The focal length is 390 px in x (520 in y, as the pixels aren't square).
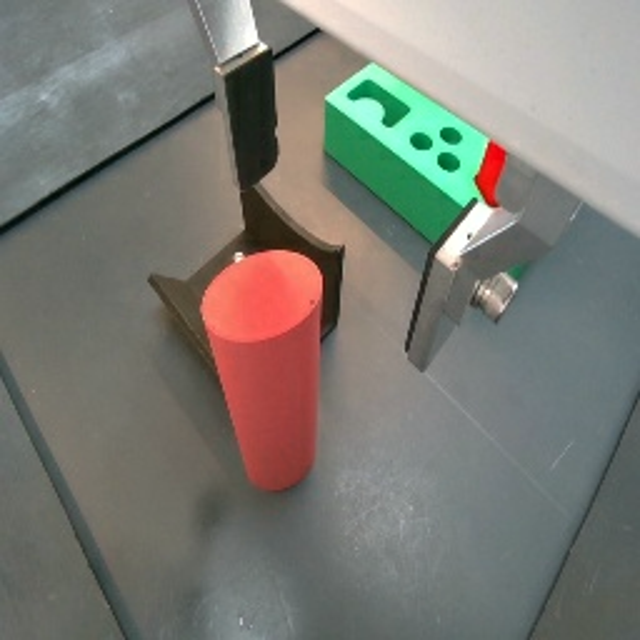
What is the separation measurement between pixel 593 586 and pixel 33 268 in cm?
48.4

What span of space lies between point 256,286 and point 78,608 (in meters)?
0.19

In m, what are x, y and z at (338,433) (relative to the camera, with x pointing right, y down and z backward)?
(0.020, 0.066, -0.301)

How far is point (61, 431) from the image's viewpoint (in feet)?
0.98

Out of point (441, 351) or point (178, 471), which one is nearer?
point (178, 471)

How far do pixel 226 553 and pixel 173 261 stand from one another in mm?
209

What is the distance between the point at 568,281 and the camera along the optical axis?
369mm

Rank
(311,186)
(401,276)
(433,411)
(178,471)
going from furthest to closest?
(311,186), (401,276), (433,411), (178,471)

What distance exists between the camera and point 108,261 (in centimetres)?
37.3

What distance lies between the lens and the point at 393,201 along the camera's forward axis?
1.314 ft

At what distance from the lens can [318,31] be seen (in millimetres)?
565

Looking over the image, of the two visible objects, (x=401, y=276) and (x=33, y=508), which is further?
(x=401, y=276)

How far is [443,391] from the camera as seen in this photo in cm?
31.8

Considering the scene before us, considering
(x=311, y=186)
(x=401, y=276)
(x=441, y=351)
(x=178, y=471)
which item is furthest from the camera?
(x=311, y=186)

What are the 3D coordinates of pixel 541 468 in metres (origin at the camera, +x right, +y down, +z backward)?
(0.172, 0.084, -0.291)

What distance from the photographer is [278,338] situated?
0.529 ft

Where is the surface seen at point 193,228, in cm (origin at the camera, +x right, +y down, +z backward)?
(-12.0, -6.9, -39.3)

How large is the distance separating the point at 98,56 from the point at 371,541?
18.01 inches

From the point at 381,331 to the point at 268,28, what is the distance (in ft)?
1.22

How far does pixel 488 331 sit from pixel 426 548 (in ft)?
0.51

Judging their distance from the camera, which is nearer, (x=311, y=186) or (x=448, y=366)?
(x=448, y=366)

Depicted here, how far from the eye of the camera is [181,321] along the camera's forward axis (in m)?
0.30

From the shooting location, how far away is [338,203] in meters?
0.41
